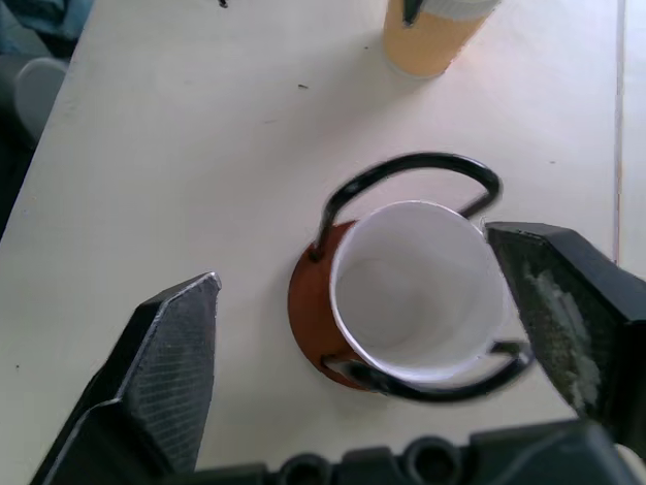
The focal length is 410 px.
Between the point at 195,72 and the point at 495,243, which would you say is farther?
the point at 195,72

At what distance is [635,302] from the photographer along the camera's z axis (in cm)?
6.2

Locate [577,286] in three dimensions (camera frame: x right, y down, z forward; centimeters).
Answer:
(4.3, 0.7, 6.9)

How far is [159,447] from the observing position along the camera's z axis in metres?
0.066

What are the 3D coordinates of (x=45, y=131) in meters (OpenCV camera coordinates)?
(-0.172, -0.069, 0.246)

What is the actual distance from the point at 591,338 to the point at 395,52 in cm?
25.7

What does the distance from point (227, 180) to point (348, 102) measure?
99mm

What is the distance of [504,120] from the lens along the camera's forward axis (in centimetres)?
29.3

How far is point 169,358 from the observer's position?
0.074 meters

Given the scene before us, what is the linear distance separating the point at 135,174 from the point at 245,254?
0.275 ft

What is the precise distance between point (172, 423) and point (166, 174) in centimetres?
20.4

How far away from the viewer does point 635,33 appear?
0.336 m

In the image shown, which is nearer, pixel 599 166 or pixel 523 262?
pixel 523 262

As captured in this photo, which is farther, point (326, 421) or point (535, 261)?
point (326, 421)

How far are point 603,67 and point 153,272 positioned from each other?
1.201 ft

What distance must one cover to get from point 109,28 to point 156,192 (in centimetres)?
12.3

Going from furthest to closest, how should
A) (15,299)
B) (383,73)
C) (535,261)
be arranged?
(383,73)
(15,299)
(535,261)

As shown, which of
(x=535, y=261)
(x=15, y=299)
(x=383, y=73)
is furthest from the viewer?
(x=383, y=73)

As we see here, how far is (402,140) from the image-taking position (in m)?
0.277

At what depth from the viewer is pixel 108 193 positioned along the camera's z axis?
0.241 meters

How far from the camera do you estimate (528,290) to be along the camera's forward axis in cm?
8.6

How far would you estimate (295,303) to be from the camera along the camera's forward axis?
0.776 feet

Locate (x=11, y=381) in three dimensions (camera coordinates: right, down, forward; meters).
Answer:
(-0.163, 0.073, 0.207)
